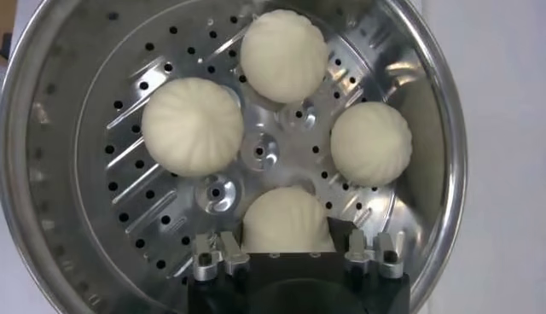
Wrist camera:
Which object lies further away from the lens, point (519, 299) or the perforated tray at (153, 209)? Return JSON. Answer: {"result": "point (519, 299)"}
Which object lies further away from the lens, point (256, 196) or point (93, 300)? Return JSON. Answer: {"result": "point (256, 196)"}
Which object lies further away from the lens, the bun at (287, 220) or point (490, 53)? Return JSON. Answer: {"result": "point (490, 53)"}
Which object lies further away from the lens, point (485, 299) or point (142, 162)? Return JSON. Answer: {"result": "point (485, 299)"}
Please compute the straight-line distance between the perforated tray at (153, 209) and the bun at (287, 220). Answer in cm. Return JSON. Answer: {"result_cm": 10.6}
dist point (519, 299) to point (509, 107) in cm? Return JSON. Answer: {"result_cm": 23.8}
